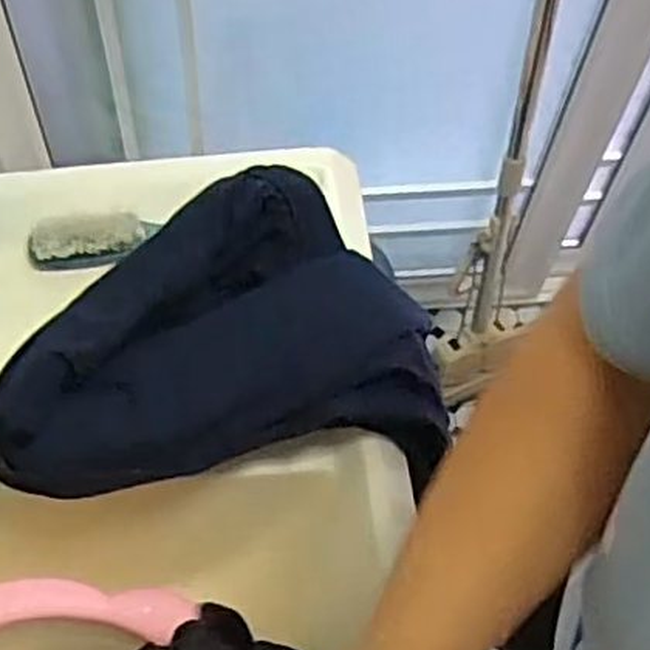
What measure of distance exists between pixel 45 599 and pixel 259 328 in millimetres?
218

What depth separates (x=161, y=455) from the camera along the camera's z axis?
0.52 meters

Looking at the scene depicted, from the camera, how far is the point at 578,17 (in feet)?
3.88

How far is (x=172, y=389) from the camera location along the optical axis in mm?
525

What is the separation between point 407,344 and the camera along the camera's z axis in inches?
22.93

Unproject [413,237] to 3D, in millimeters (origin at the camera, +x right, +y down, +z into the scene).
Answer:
(143, -143, 1493)

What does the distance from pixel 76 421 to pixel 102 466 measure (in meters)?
0.03

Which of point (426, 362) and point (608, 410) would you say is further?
point (426, 362)

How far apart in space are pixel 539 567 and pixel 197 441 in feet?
0.79

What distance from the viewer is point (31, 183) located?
670mm

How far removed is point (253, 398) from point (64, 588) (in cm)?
17.1

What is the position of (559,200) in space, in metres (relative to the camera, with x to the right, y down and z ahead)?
(0.378, -0.201, 1.495)

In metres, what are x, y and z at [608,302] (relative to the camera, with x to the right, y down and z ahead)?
(0.103, -0.008, 0.336)

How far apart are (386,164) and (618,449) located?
1.35m

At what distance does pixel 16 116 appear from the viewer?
1.13 m

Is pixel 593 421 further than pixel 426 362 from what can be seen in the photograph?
No

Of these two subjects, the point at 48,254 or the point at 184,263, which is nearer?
the point at 184,263

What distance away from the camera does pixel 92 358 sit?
50.8 centimetres

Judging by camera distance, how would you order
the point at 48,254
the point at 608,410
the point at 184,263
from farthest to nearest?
the point at 48,254, the point at 184,263, the point at 608,410

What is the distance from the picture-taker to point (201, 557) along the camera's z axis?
632 mm

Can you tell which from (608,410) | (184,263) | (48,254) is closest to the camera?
(608,410)

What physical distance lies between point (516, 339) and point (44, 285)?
1.01 m

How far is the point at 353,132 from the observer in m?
1.59
